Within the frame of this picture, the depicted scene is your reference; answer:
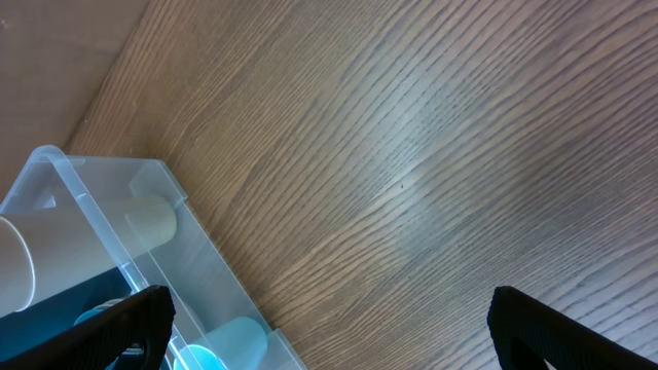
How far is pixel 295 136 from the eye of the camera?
368mm

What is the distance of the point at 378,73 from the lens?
32.5 centimetres

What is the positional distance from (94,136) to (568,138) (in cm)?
58.8

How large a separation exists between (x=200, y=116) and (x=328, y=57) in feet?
0.59

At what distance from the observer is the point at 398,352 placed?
14.05 inches

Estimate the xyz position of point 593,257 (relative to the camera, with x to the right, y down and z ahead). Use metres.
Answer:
(0.226, 0.063, 0.279)

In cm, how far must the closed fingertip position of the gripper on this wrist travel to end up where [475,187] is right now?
25.5

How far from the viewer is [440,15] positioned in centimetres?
29.8

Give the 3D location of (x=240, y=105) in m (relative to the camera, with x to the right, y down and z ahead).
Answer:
(-0.100, -0.091, 0.389)

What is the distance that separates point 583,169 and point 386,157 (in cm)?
16.5

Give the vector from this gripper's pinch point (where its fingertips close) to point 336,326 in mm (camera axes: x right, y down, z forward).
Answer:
(12, 129, 286)

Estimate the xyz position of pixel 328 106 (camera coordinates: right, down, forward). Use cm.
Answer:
(0.3, -8.1, 34.9)

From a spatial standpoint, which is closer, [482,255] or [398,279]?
[482,255]

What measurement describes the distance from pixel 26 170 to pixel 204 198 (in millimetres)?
177

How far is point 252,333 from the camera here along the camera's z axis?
38.3 centimetres

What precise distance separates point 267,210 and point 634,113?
348 millimetres

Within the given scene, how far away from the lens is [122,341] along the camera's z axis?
0.244ft

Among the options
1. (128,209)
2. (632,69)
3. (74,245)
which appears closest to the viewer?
(632,69)

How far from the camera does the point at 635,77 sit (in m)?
0.25

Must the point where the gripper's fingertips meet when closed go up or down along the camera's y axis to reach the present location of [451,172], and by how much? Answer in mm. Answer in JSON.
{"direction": "up", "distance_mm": 46}

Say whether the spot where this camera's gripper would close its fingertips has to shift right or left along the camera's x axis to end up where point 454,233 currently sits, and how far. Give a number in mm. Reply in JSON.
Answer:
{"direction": "right", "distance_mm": 124}

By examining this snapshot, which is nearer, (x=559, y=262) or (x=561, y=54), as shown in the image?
(x=561, y=54)

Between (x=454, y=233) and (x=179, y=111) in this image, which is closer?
(x=454, y=233)

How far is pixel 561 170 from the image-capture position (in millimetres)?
279

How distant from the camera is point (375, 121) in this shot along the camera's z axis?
0.33m

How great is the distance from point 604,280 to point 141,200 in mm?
460

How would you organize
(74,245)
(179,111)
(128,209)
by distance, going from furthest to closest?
1. (179,111)
2. (128,209)
3. (74,245)
